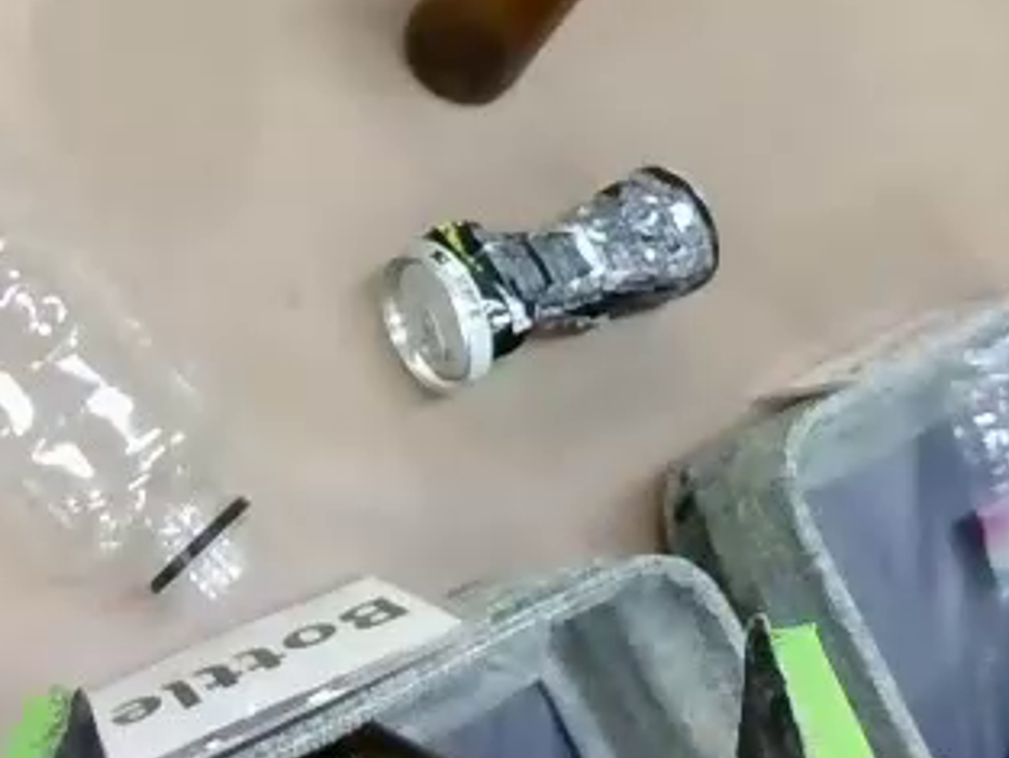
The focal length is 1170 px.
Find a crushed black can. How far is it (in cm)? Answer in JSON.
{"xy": [469, 295], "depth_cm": 40.1}
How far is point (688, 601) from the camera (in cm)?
36.9
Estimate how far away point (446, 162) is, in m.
0.481
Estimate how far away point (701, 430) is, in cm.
47.8
